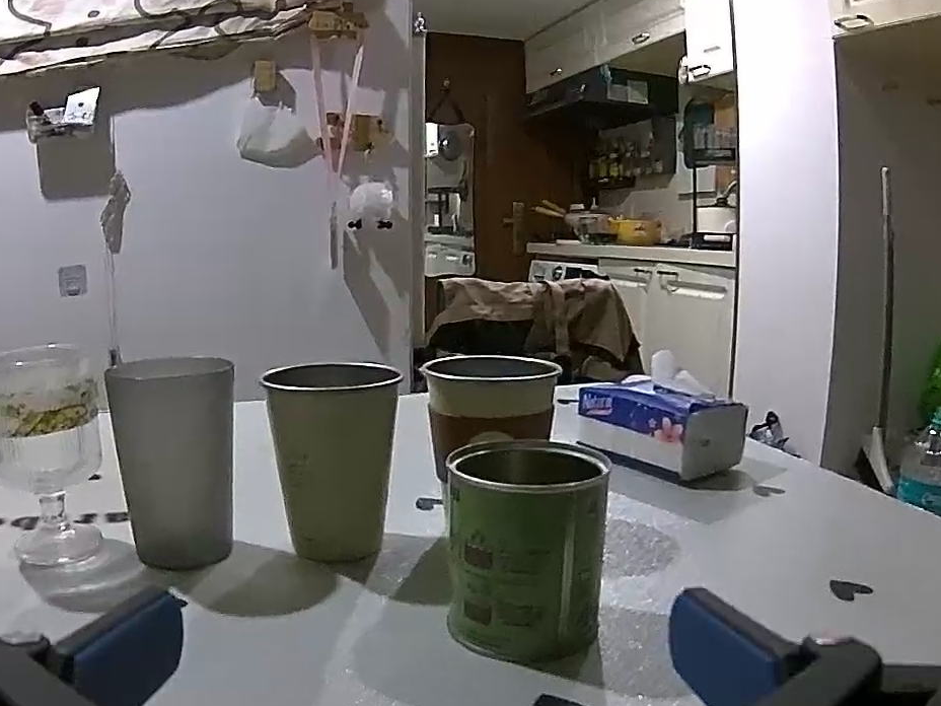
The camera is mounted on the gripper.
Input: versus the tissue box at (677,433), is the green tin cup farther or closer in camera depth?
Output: closer
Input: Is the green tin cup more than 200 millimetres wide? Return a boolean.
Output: false
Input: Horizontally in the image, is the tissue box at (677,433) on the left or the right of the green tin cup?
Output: right
